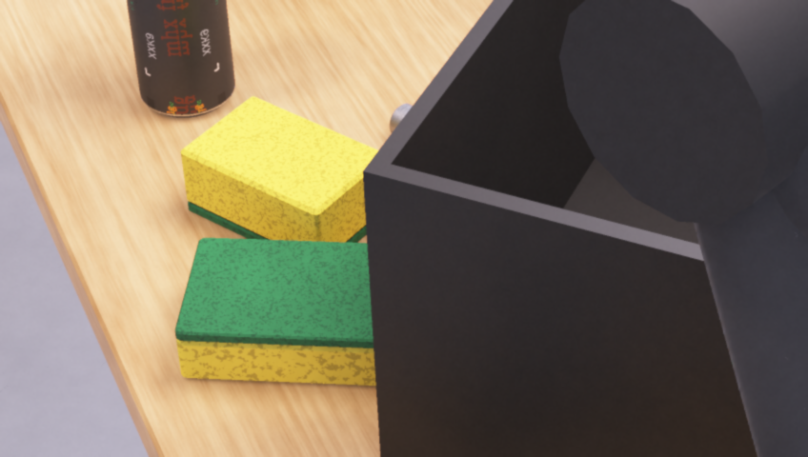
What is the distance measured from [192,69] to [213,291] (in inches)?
7.00

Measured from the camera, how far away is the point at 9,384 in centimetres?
200.9

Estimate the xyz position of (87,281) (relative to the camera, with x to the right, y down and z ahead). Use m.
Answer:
(-0.158, 0.026, 1.007)

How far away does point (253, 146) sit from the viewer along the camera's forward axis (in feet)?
3.348

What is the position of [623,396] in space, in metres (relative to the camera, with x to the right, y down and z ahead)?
(0.087, 0.067, 0.805)

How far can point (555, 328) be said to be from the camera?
0.798m

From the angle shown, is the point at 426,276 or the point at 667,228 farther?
the point at 667,228

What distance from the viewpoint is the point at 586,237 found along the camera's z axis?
0.762m

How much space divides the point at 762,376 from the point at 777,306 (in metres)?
0.028

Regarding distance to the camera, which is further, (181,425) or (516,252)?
(181,425)

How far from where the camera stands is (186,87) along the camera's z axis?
109.0 cm

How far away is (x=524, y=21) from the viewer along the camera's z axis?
2.957ft

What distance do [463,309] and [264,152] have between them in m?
0.233

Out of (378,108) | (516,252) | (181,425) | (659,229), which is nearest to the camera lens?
(516,252)

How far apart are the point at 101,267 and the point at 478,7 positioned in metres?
0.297

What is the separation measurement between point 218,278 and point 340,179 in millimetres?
84

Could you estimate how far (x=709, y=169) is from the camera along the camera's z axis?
571mm

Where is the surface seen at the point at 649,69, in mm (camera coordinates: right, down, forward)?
(69, -45, 569)

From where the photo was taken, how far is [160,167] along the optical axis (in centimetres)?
107.6

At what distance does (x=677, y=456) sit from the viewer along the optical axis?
813 millimetres

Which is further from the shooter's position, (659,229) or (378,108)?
(378,108)

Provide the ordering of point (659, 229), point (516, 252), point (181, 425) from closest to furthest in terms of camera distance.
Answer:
point (516, 252), point (181, 425), point (659, 229)

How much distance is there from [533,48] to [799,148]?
0.366 meters
